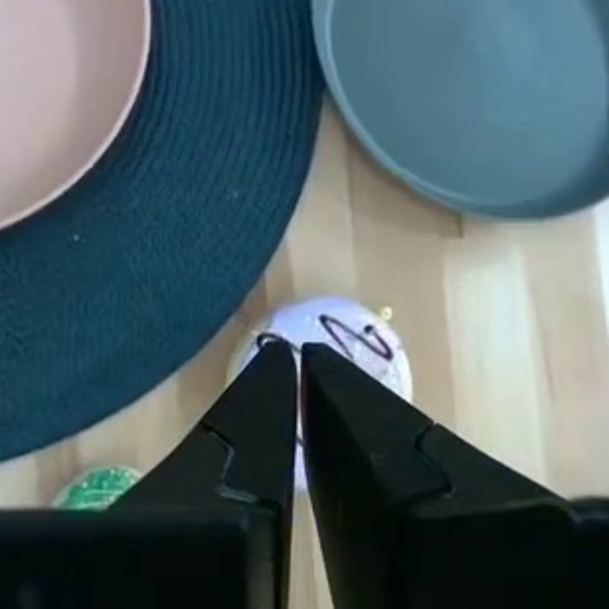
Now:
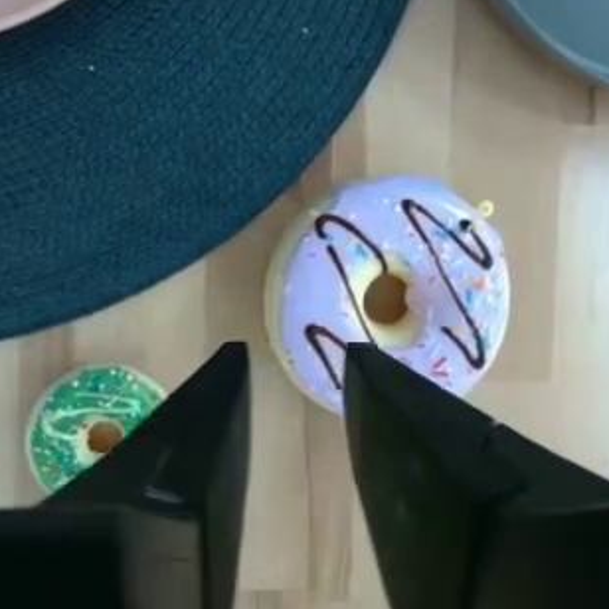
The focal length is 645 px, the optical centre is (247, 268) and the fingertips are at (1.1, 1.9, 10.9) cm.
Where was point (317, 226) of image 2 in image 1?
[258, 342]
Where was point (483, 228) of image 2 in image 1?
[383, 329]
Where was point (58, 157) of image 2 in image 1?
[55, 308]
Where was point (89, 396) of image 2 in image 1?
[96, 493]
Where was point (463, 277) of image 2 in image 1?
[372, 368]
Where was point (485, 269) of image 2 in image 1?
[388, 361]
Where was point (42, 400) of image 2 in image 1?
[59, 500]
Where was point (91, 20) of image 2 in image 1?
[74, 202]
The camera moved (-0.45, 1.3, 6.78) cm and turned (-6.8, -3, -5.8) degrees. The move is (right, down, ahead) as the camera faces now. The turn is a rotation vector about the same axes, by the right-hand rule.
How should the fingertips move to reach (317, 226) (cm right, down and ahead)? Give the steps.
In image 1: (258, 342)
Lens distortion: small
Corrected for the turn = (258, 342) rotated by (6.8, 3, 5.8) degrees = (288, 268)
Disparity in y = 268 − 226 = 42 px
Pixels from centre = 268 − 268 = 0 px
Depth = (focal length × move down − pixels from centre × move ahead) / disparity = (645 × 1.3 − 0 × 6.78) / 42 = (838.5 − 0) / 42 = 838.5 / 42 = 20.0 cm
Right of the camera = (x − centre x) × depth / focal length = (317 − 247) × 20.0 / 645 = 2.2 cm
Down from the camera = (y − centre y) × depth / focal length = (226 − 268) × 20.0 / 645 = -1.3 cm
Offset = (right, down, depth) − fingertips = (2.2, -1.3, 20.0) − (1.1, 1.9, 10.9) = (1.1, -3.2, 9.1) cm
Between the fingers? no
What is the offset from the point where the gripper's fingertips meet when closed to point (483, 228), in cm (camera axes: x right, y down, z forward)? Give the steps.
In image 1: (383, 329)
Lens distortion: small
Corrected for the turn = (383, 329) rotated by (6.8, 3, 5.8) degrees = (415, 268)
Disparity in x = 415 − 483 = -68 px
Pixels from centre = 415 − 247 = 168 px
Depth = (focal length × move right − pixels from centre × move ahead) / disparity = (645 × (-0.45) − 168 × 6.78) / (-68) = (-290.25 − 1139.04) / (-68) = -1429.29 / (-68) = 21.0 cm
Right of the camera = (x − centre x) × depth / focal length = (483 − 247) × 21.0 / 645 = 7.7 cm
Down from the camera = (y − centre y) × depth / focal length = (228 − 268) × 21.0 / 645 = -1.3 cm
Offset = (right, down, depth) − fingertips = (7.7, -1.3, 21.0) − (1.1, 1.9, 10.9) = (6.6, -3.2, 10.1) cm
Between the fingers? no
